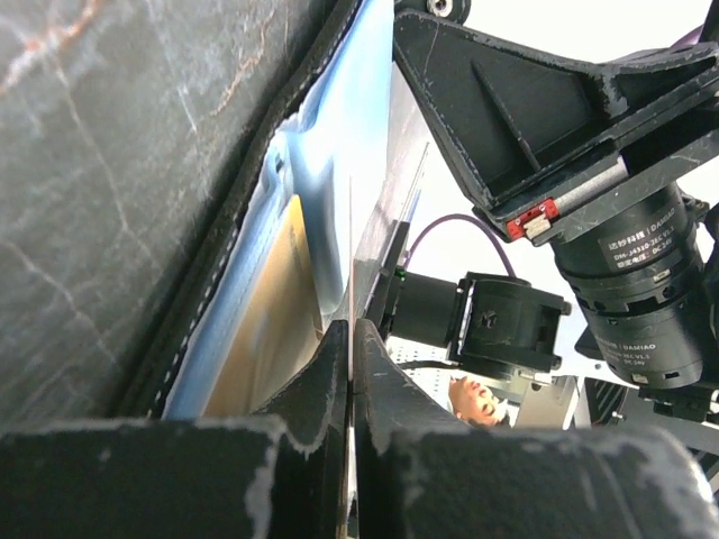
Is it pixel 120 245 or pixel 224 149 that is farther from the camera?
pixel 224 149

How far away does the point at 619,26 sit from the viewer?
1.779 ft

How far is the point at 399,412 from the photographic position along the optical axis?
0.263ft

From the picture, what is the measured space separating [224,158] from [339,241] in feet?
0.24

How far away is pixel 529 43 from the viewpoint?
56.6 centimetres

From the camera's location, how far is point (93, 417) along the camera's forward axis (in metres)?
0.07

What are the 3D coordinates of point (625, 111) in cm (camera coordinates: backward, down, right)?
(-18.3, -6.0, 10.1)

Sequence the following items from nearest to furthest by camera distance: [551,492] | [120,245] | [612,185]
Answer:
1. [551,492]
2. [120,245]
3. [612,185]

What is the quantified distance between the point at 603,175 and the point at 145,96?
16.7 centimetres

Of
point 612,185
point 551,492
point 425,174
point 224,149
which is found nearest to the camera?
point 551,492

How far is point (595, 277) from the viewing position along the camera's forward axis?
21.4cm

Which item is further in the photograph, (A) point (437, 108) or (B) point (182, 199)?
(A) point (437, 108)

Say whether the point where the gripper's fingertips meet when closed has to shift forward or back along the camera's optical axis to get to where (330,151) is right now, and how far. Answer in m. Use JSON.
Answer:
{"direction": "back", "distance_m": 0.020}

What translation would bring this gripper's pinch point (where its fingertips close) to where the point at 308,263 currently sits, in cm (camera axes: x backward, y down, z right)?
(-0.1, -2.1, -1.4)

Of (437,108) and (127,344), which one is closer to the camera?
(127,344)

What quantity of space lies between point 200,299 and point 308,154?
51 millimetres

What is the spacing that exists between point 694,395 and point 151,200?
0.914ft

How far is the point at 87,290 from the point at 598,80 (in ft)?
0.61

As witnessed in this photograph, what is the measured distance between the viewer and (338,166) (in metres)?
0.14

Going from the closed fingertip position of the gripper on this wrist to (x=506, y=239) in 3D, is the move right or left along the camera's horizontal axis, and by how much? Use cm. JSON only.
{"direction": "right", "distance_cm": 6.1}

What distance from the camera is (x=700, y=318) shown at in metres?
0.21

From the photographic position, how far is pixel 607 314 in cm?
22.5

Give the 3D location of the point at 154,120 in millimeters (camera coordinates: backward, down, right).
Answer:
(-65, -20, -28)

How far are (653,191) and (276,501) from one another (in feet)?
0.62

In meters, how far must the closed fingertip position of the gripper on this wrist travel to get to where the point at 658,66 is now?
0.15

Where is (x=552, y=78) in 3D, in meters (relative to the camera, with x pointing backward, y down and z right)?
(-0.184, -0.073, 0.073)

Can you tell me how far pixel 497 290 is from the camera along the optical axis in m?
0.41
